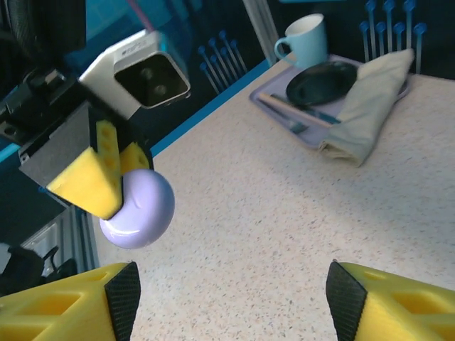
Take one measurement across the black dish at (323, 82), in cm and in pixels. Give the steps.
Actual span ≈ 14.5 cm
Opposite edges: (287, 93), (356, 73)
Span in pixels = √((356 − 287)² + (93 − 73)²) = 72 px
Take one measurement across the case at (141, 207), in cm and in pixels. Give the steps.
Actual span ≈ 4.8 cm
Opposite edges: (121, 247), (159, 174)
Span in pixels = √((159 − 121)² + (247 − 174)²) = 82 px
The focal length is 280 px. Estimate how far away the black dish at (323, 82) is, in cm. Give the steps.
Depth = focal length × actual span / span in pixels = 280 × 14.5 / 72 = 56.4 cm
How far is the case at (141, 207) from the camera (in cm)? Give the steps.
Depth = focal length × actual span / span in pixels = 280 × 4.8 / 82 = 16.4 cm
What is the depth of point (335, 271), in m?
0.086
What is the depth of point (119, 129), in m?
0.217
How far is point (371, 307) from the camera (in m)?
0.065
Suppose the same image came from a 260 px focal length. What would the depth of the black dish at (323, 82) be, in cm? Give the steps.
Depth = focal length × actual span / span in pixels = 260 × 14.5 / 72 = 52.4 cm
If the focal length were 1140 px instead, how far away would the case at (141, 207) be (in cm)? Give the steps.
Depth = focal length × actual span / span in pixels = 1140 × 4.8 / 82 = 66.7 cm
